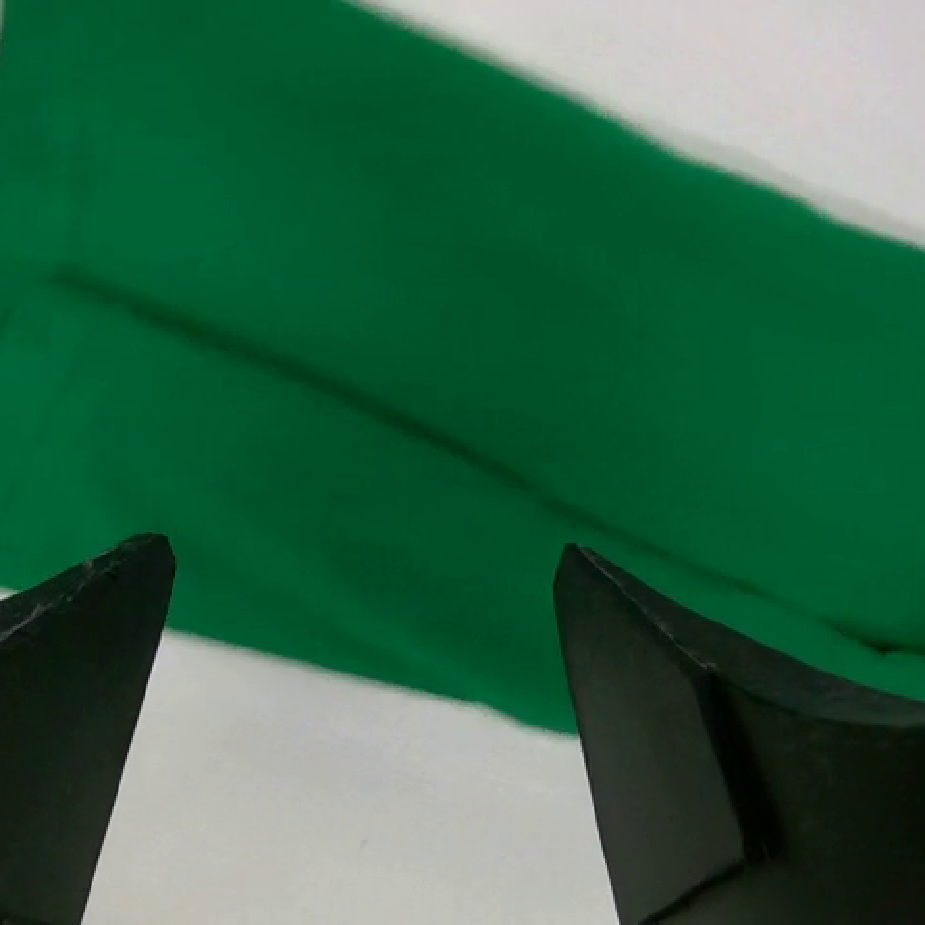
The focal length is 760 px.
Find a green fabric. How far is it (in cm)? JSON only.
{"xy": [328, 303], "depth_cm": 23.0}
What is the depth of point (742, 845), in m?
0.070
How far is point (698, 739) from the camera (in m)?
0.080
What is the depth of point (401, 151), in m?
0.217
